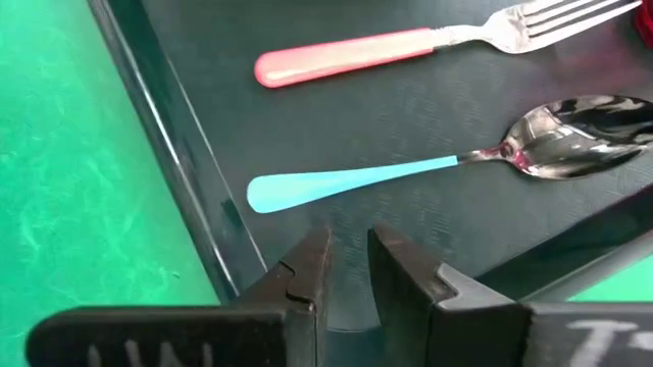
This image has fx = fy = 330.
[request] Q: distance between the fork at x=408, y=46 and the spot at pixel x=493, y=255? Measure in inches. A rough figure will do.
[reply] 5 inches
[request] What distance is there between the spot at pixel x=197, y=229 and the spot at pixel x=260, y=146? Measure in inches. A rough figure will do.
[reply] 2 inches
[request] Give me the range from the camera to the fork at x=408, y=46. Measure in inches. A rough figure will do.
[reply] 7 inches
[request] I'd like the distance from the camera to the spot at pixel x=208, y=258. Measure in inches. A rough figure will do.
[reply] 6 inches
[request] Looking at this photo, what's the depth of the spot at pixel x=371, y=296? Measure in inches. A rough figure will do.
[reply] 7 inches
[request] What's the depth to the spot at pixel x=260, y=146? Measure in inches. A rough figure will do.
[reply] 7 inches
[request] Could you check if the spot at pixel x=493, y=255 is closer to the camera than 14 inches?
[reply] yep
